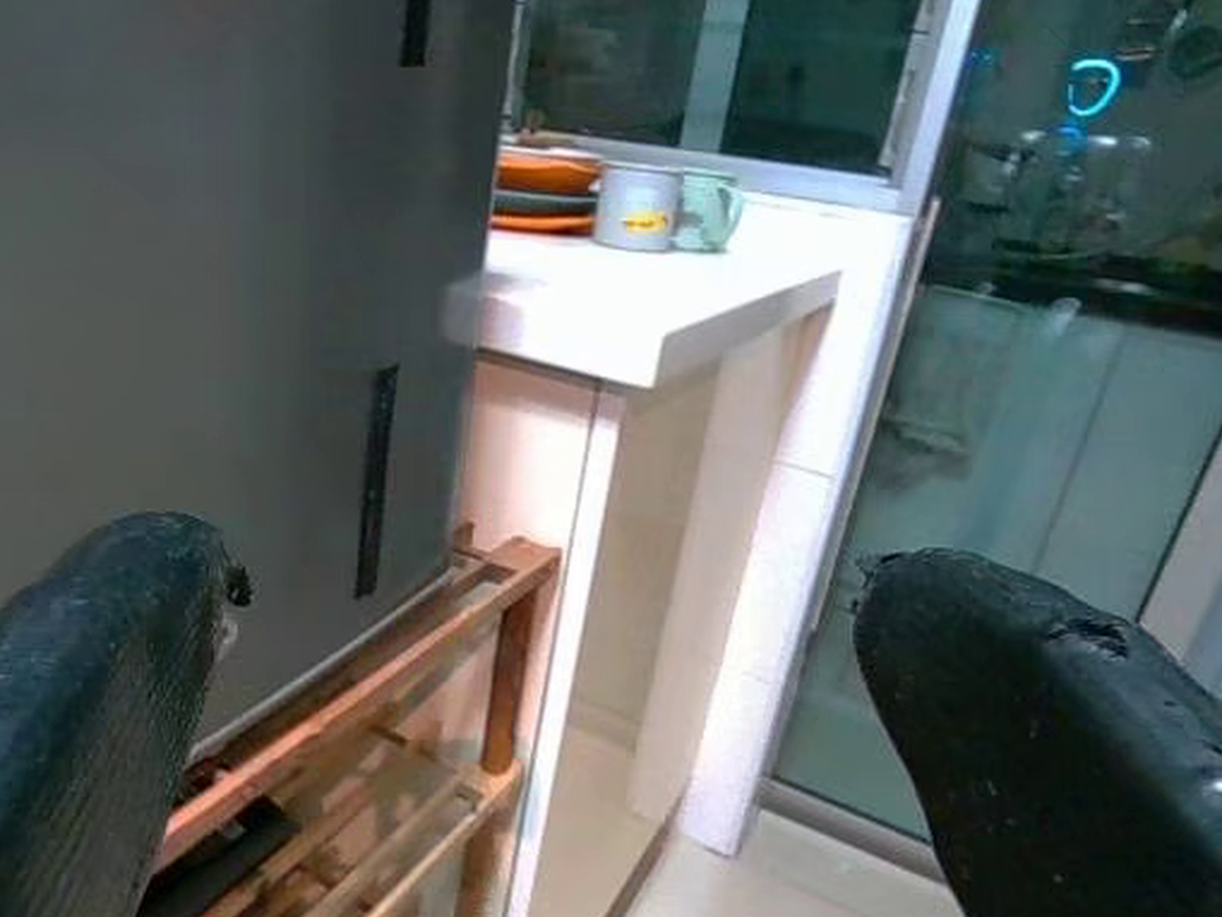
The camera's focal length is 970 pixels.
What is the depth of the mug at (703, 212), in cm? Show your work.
True span ≈ 6.2 cm
Edges: (681, 209), (741, 217)
Apparent span = √((741 - 681)² + (217 - 209)²) = 61 px
Distance from the camera = focal length × true span / apparent span = 970 × 6.2 / 61 = 98.6 cm
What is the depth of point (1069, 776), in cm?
7.0
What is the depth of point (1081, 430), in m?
1.096
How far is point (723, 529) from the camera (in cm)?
96.5
